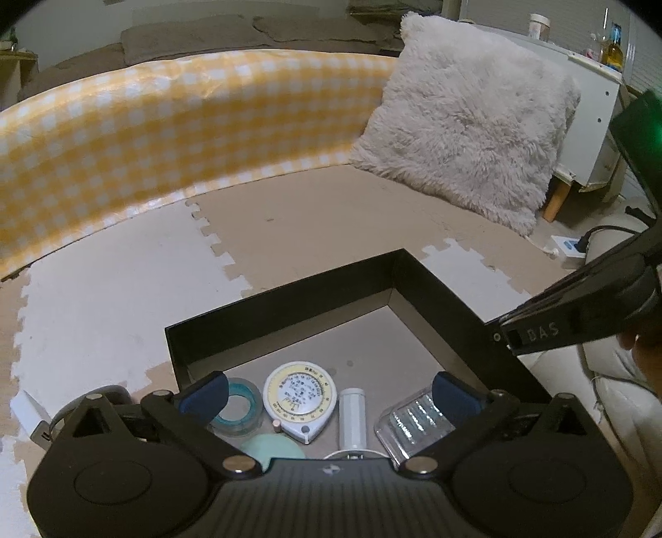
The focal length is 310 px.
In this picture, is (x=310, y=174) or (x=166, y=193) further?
(x=310, y=174)

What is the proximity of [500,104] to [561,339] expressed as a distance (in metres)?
0.449

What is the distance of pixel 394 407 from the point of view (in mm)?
209

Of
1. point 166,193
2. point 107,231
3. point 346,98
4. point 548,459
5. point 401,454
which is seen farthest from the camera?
point 346,98

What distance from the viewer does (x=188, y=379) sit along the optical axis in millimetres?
195

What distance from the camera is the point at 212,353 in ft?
0.695

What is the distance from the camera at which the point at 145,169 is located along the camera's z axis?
1.151 ft

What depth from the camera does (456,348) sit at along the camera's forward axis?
0.231 m

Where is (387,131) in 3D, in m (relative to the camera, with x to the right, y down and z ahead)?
(0.101, -0.301, 0.480)

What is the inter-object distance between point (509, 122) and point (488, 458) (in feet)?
1.666

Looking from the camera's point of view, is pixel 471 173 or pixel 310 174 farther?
pixel 310 174

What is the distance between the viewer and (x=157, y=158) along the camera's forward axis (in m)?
0.352

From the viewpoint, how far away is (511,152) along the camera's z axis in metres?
0.394

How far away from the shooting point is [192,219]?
387 mm

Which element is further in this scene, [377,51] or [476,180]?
[377,51]

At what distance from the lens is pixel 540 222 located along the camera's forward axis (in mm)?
516

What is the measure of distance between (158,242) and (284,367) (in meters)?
0.257

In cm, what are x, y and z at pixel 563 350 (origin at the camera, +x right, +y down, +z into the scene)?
(26.8, 5.6, 27.7)

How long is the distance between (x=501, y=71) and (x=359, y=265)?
1.450ft

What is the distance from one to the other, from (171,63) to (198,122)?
10.1 cm

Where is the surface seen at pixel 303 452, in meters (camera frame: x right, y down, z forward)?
(-0.017, 0.097, 0.182)

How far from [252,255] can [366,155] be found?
0.328 meters

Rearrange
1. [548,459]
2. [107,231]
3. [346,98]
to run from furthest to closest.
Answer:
[346,98] > [107,231] > [548,459]
